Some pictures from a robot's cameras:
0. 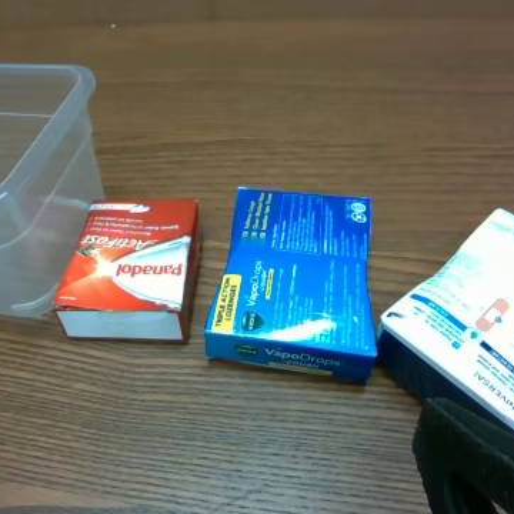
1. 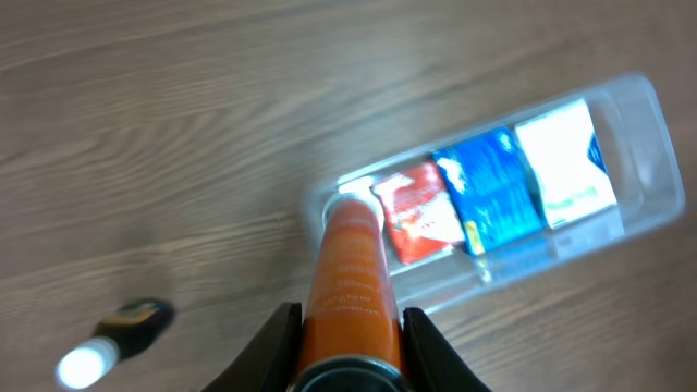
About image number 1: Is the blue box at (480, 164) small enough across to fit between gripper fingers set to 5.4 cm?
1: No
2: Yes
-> 1
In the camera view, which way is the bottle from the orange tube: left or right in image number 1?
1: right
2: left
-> 2
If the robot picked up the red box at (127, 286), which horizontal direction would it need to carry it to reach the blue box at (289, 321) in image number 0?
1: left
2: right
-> 2
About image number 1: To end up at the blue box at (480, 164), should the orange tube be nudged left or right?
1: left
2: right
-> 2
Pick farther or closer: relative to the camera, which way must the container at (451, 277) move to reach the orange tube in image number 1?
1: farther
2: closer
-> 2
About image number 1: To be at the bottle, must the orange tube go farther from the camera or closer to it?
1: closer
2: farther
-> 2
